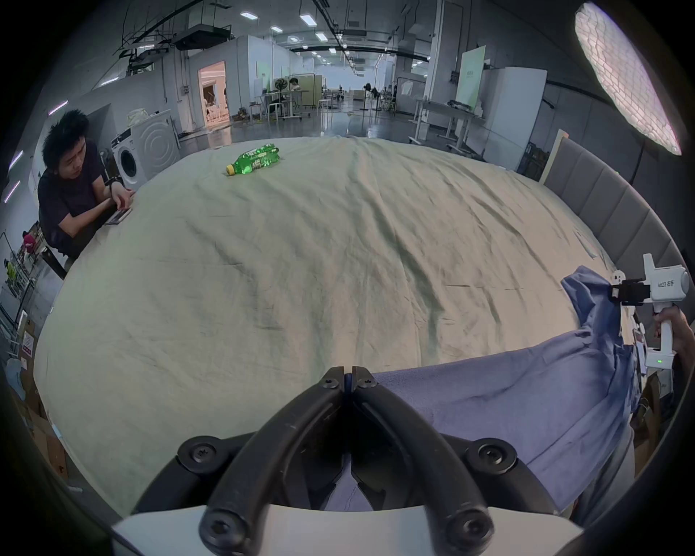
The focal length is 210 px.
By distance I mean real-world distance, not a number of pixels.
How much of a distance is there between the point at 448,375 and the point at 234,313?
0.230m

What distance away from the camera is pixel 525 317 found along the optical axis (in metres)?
0.221

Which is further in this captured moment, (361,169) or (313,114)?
(313,114)

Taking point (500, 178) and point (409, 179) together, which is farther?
point (500, 178)

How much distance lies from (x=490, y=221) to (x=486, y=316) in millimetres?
265

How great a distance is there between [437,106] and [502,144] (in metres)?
1.105

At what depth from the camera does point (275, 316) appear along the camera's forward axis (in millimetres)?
210

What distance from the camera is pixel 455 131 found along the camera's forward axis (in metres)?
3.494

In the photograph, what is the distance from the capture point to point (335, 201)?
1.192 ft

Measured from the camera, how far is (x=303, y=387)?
0.546 feet

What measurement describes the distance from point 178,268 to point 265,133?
4.129 m

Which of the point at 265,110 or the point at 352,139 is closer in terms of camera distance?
the point at 352,139

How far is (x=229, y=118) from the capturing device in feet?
14.480

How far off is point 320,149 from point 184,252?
0.542 metres

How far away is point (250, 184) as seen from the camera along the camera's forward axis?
413 millimetres

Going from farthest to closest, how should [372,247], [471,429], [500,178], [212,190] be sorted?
[500,178] → [212,190] → [372,247] → [471,429]

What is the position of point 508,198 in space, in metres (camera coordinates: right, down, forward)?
(0.500, -0.250, 0.484)

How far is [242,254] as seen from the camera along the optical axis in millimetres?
266

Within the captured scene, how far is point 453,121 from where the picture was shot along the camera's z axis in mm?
3226

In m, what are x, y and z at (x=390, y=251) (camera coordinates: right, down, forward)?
(0.059, -0.038, 0.282)

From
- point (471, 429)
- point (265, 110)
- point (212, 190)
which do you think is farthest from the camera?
point (265, 110)

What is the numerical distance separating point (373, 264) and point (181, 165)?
93.7 cm

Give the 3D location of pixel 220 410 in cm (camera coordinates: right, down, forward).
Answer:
(-11.7, 12.2, 14.1)
